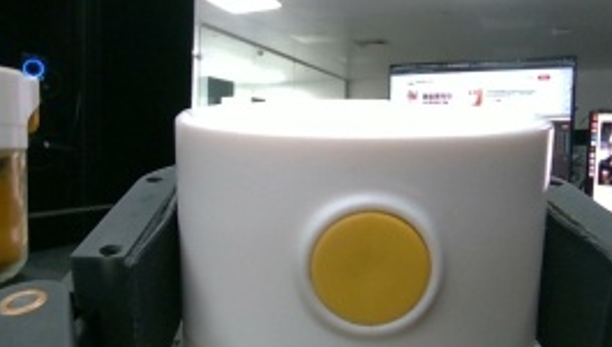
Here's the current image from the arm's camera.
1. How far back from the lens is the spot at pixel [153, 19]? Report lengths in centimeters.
139.4 centimeters.
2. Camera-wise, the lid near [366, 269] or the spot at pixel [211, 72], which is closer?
The lid near [366, 269].
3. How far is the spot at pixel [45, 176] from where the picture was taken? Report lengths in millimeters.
1404 millimeters.
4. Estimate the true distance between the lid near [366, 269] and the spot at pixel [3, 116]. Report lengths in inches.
10.7 inches.
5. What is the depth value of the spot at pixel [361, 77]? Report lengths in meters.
6.149 meters.
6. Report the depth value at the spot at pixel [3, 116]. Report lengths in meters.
0.268 meters.
